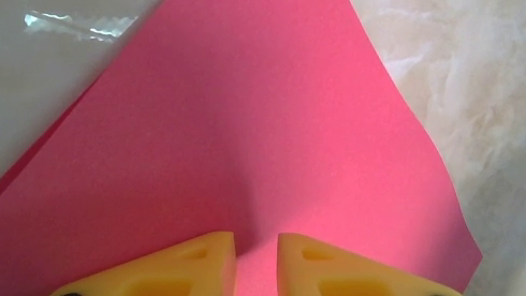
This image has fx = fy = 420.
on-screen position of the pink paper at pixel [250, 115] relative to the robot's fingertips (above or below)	above
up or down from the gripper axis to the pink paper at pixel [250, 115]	up
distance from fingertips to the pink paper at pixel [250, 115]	1.2 in
